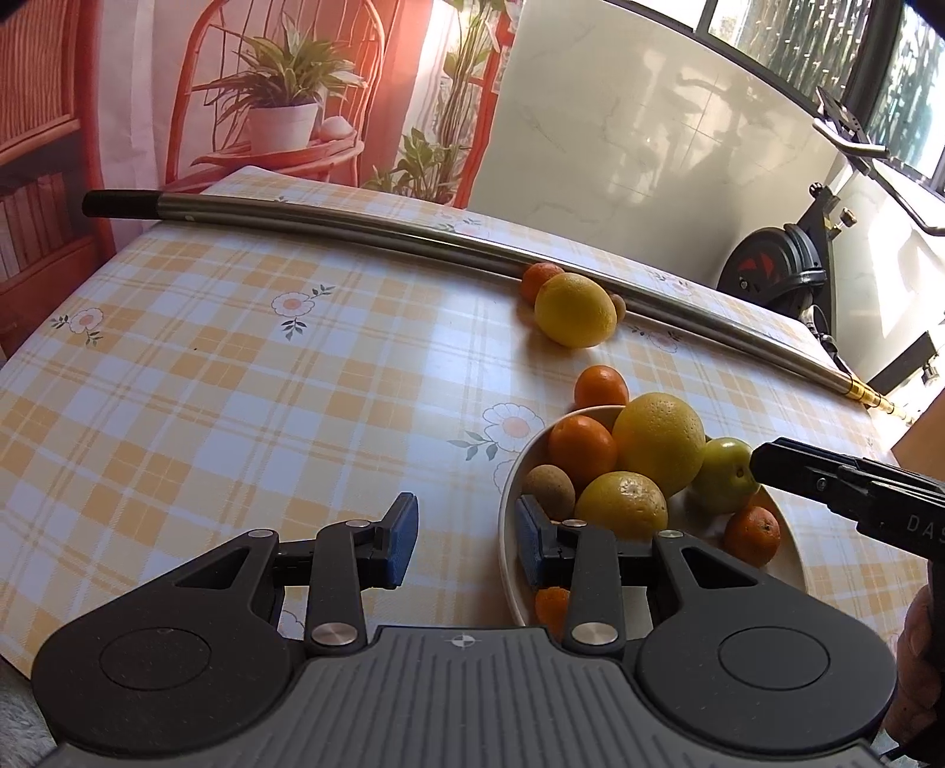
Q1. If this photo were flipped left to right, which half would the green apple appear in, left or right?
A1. left

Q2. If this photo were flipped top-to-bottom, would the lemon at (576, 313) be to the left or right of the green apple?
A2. left

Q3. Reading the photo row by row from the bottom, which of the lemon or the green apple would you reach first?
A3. the green apple

